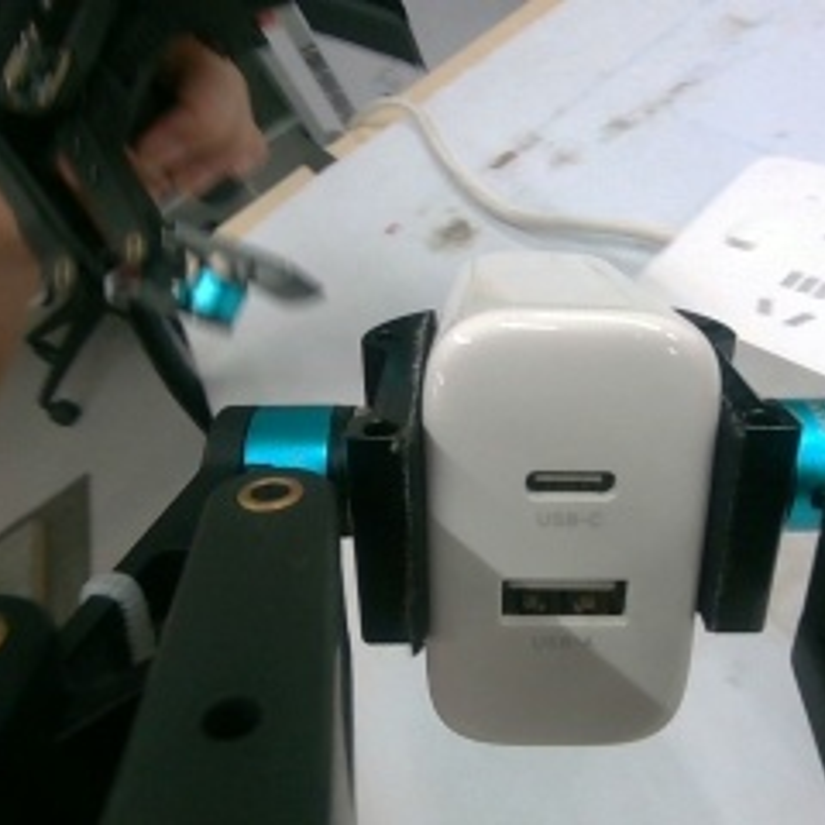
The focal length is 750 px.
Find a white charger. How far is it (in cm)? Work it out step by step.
Position in the image: (568, 403)
Edges: (431, 500), (706, 500)
Size in pixels = 706 - 431 = 275 px
Real size: about 3.3 cm
Depth = focal length * real size / size in pixels = 750 * 3.3 / 275 = 9.0 cm
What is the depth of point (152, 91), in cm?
23.5
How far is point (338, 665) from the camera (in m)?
0.06
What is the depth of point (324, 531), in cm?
7.1
